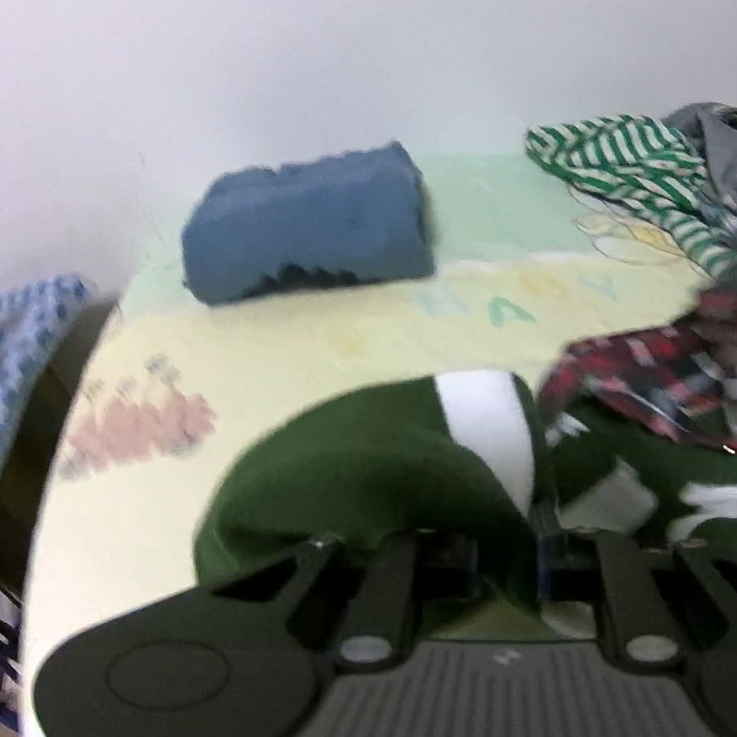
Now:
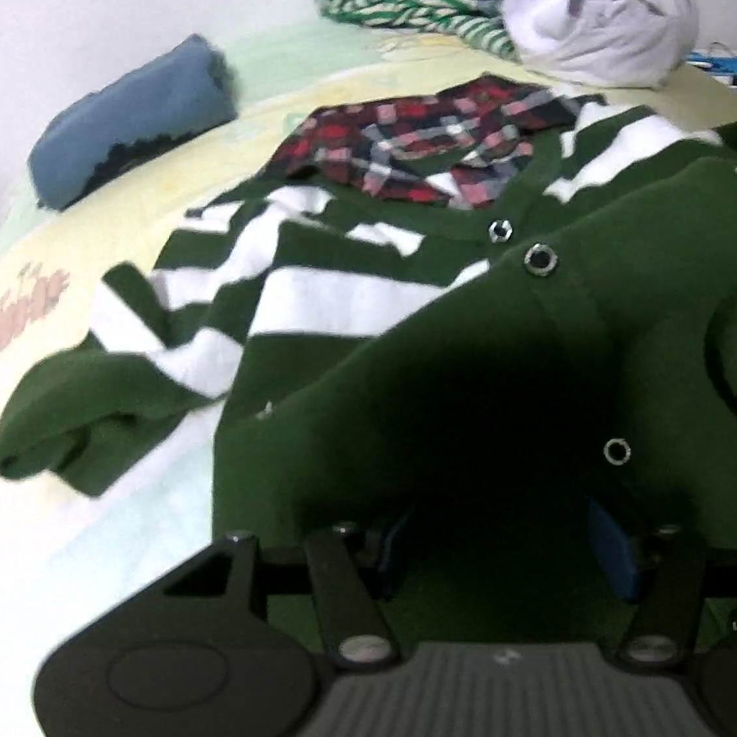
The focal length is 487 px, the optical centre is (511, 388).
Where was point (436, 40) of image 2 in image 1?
[650, 236]
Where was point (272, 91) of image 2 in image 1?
[474, 250]
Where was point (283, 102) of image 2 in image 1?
[487, 273]
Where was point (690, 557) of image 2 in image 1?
on the gripper
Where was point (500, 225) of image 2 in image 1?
hidden
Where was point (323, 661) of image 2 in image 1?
on the gripper
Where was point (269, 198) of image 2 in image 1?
hidden
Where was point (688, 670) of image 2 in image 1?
on the gripper
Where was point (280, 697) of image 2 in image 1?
on the gripper
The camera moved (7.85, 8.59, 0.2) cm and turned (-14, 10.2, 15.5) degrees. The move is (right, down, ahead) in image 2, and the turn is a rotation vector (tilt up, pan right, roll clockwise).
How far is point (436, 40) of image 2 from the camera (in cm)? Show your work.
Same point in image 1: (650, 236)
Lens distortion: too large to triangulate
Depth: about 40.2 cm
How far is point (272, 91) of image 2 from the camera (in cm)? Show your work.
Same point in image 1: (474, 250)
Lens distortion: too large to triangulate
Depth: about 33.9 cm
